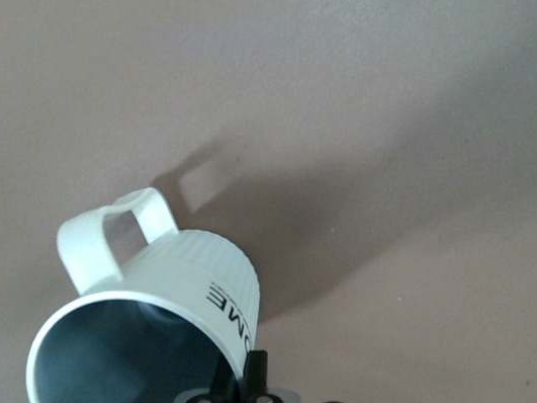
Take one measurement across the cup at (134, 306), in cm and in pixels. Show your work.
Real size ≈ 10.5 cm
Edge pixels: (40, 328), (256, 278)
Apparent size = √((256 − 40)² + (328 − 278)²) = 222 px
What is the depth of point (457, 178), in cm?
21.3
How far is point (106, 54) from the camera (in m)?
0.206
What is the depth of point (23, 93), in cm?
21.3
